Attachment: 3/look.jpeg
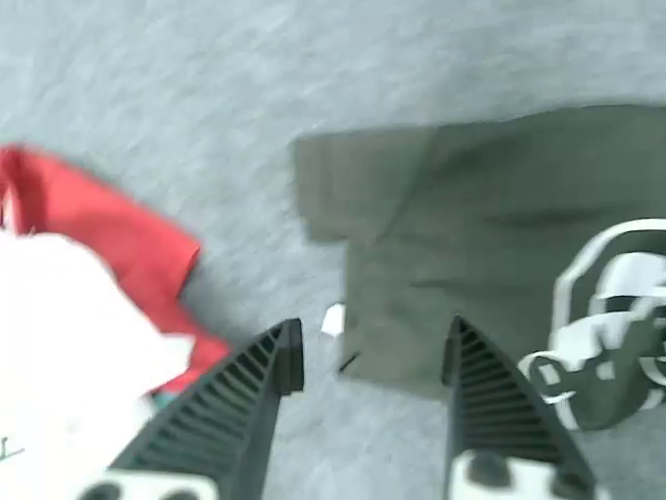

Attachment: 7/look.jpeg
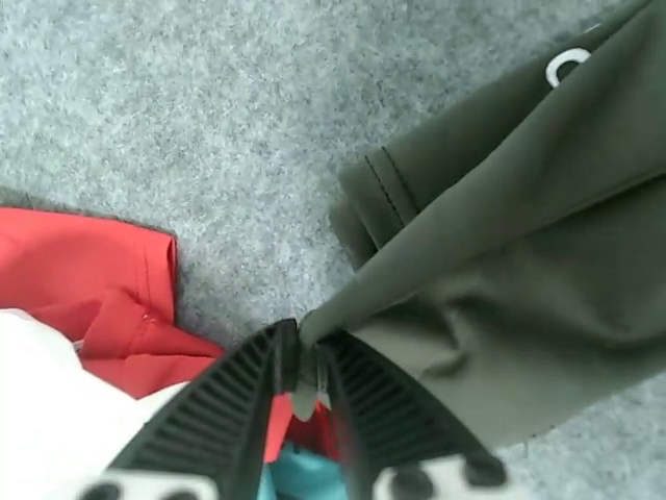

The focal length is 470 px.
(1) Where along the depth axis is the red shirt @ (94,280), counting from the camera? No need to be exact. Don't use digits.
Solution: One hundred ninety-five millimetres
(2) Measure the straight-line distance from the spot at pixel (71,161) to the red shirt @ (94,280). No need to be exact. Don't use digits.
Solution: Fifty millimetres
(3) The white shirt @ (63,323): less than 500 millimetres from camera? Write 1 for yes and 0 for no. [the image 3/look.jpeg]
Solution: 1
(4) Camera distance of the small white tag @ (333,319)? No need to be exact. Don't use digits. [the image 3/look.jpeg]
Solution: Two hundred sixty-one millimetres
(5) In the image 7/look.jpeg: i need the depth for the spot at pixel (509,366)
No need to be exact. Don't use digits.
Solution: One hundred fifty millimetres
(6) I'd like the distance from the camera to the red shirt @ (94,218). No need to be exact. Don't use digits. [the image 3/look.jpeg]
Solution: Two hundred seventy-three millimetres
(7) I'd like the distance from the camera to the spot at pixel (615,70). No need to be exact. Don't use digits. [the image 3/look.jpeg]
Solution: Two hundred fifty-two millimetres
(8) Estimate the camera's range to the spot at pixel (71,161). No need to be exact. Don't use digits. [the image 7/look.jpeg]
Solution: One hundred ninety-four millimetres
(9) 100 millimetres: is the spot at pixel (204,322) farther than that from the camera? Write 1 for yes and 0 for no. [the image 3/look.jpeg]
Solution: 1
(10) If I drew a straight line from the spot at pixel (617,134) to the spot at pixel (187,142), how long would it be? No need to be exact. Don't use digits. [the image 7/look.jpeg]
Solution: One hundred forty-three millimetres
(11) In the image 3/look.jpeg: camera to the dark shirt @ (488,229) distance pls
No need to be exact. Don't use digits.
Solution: Two hundred fifty-four millimetres
